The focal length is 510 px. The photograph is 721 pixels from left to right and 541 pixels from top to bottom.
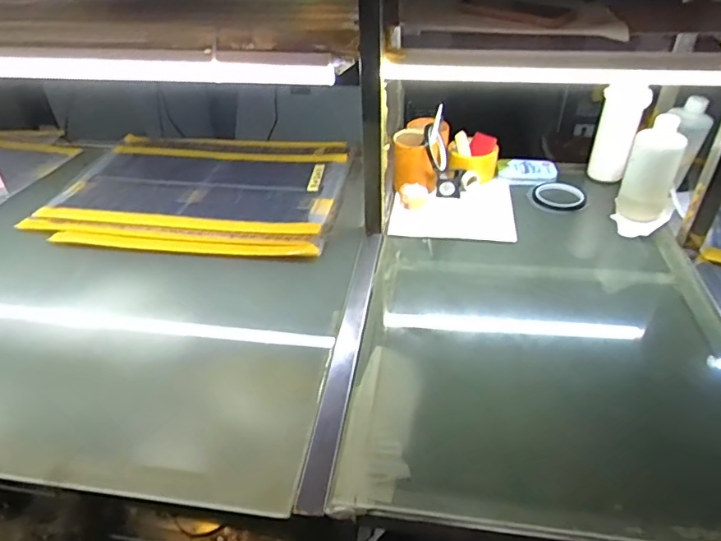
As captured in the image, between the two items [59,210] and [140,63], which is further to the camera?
[59,210]

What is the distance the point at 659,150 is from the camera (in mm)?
843

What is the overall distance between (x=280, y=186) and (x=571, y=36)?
0.566 meters

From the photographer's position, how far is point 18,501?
1.884 feet

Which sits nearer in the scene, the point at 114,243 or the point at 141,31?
the point at 141,31

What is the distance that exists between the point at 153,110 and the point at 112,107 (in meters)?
0.097

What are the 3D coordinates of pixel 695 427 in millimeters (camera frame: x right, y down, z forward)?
(374, 174, 569)

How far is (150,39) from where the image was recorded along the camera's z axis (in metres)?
0.744

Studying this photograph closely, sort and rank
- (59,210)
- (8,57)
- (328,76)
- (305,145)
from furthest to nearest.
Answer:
(305,145)
(59,210)
(8,57)
(328,76)

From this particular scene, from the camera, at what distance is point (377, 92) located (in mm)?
732

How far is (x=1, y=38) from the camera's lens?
0.789 m

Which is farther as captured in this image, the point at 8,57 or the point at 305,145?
the point at 305,145

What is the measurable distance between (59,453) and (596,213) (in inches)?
35.00

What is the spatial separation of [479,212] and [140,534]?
734 mm

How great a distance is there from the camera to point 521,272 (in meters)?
0.798

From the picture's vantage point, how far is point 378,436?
22.15 inches

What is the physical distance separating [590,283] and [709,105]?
34.0cm

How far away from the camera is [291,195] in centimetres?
97.7

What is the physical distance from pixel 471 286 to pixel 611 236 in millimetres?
269

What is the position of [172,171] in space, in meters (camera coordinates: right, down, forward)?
(-0.409, -0.215, 1.110)

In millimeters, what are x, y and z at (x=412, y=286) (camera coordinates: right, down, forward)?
(80, 24, 782)

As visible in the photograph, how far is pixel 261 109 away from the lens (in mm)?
1741

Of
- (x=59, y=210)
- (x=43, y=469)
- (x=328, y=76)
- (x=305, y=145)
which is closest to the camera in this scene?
(x=43, y=469)
